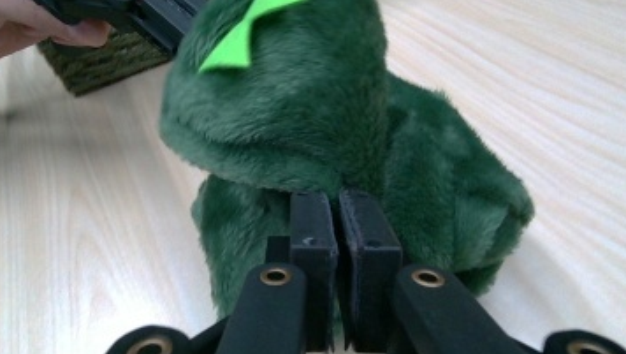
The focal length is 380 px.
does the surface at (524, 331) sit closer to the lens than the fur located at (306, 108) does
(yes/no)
No
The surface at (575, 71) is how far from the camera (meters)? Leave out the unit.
0.272
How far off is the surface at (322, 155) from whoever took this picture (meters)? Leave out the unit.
0.093
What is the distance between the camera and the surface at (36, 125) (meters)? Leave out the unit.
0.292
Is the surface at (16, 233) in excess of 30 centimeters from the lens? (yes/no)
No
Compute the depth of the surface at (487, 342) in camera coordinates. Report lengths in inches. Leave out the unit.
2.0
